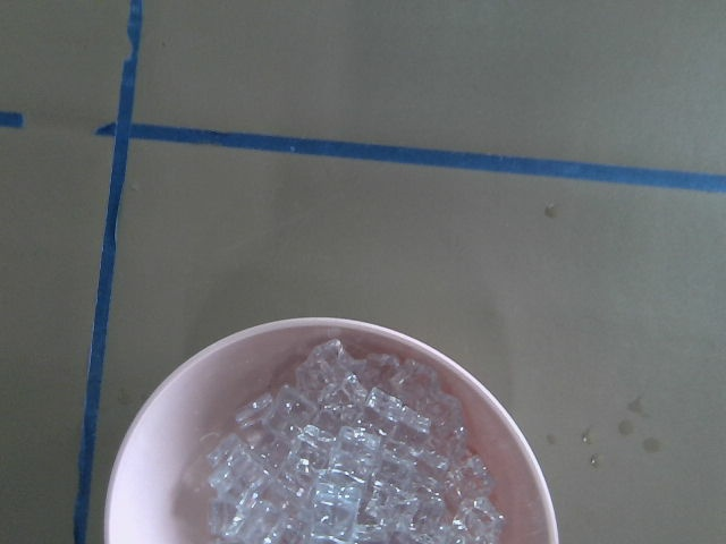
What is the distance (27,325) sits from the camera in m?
0.350

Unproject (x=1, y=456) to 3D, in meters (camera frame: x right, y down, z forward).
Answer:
(-0.246, 0.126, 0.354)

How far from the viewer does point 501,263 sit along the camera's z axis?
1.036 ft

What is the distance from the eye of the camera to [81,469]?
1.140ft

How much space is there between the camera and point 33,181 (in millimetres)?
349

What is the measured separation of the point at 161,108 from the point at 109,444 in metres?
0.223

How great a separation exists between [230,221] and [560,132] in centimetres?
20.9

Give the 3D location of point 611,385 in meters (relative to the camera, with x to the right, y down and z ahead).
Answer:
(0.146, 0.068, 0.310)

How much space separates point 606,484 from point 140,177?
346 millimetres

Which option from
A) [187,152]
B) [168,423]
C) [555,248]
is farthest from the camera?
[187,152]

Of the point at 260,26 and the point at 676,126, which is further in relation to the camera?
the point at 260,26

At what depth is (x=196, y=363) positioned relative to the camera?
23.4 cm

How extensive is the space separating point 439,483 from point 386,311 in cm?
10.2

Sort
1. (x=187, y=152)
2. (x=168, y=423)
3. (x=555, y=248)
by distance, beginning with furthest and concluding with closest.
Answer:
(x=187, y=152)
(x=555, y=248)
(x=168, y=423)

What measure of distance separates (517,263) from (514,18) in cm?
14.7

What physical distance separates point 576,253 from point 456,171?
0.086m

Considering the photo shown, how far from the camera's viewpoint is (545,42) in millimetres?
312

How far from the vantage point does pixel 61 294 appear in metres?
0.347

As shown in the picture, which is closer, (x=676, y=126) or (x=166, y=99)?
(x=676, y=126)

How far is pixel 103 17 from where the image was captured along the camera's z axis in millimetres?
342

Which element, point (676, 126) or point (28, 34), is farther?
point (28, 34)

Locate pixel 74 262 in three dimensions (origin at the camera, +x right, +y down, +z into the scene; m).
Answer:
(-0.191, -0.005, 0.346)

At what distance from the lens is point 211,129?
13.17 inches
